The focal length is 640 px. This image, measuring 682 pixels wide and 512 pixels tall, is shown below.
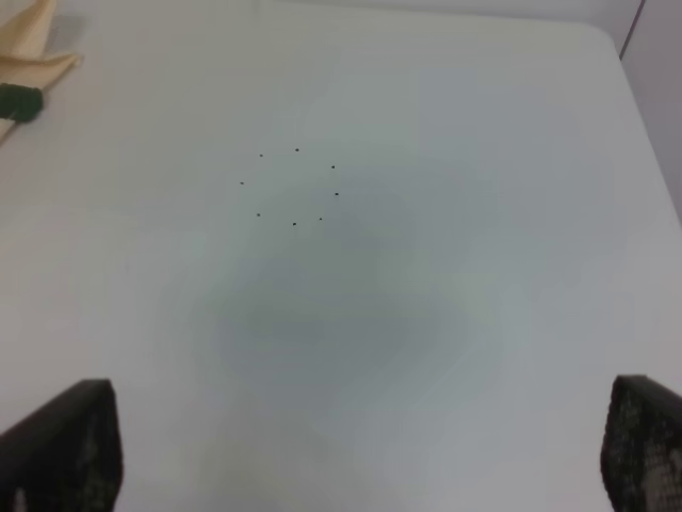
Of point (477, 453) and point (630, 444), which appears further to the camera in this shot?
point (477, 453)

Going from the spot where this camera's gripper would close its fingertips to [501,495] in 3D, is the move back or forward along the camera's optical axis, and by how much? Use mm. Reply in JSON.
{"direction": "forward", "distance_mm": 220}

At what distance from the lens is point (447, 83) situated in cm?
57.4

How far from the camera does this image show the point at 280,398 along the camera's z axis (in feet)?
1.225

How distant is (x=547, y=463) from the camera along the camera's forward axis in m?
0.351

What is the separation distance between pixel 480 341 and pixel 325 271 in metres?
0.111

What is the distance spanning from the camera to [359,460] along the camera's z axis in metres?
0.350

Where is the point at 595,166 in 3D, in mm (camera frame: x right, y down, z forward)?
(200, -73, 505)

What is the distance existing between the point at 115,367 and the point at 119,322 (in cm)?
3.2

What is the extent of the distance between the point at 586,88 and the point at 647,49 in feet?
0.442

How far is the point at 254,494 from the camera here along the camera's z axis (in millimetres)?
338

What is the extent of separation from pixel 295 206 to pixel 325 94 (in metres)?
0.139

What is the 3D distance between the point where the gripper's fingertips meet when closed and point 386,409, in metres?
0.258

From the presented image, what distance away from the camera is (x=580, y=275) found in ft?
1.428

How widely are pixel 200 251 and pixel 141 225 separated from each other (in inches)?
2.00

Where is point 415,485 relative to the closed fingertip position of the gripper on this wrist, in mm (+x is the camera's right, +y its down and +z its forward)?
(36, 89, 223)

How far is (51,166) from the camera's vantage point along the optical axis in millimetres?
496

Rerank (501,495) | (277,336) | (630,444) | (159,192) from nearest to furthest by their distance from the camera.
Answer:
(630,444), (501,495), (277,336), (159,192)

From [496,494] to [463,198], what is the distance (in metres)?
0.220

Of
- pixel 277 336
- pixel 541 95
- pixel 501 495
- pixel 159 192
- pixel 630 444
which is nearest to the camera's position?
pixel 630 444

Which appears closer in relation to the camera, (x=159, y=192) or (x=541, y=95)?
(x=159, y=192)

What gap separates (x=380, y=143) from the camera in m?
0.521

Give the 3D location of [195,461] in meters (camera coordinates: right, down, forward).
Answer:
(-0.077, 0.108, 0.349)

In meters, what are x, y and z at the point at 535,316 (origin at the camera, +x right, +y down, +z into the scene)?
(0.126, 0.036, 0.413)

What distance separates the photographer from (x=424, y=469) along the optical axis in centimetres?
34.8

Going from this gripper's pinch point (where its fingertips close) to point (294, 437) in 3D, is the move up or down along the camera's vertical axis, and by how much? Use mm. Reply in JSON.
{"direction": "down", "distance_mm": 68}

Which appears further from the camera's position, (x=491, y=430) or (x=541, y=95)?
(x=541, y=95)
